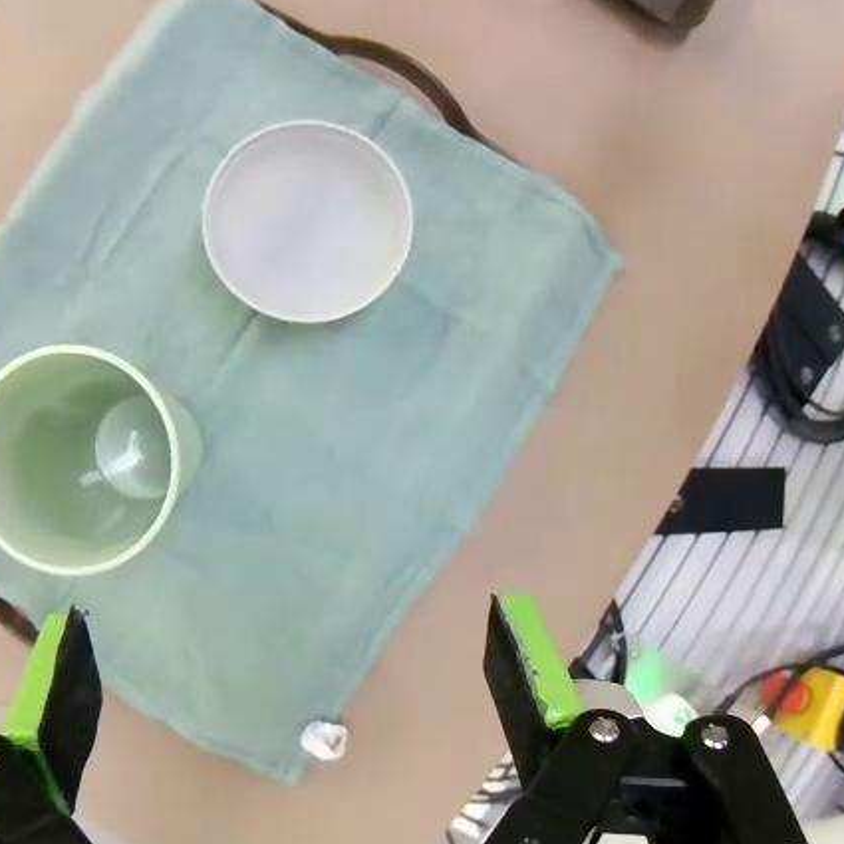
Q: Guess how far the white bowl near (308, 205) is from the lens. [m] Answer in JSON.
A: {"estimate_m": 0.415}
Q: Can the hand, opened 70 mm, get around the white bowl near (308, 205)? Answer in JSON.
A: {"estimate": false}
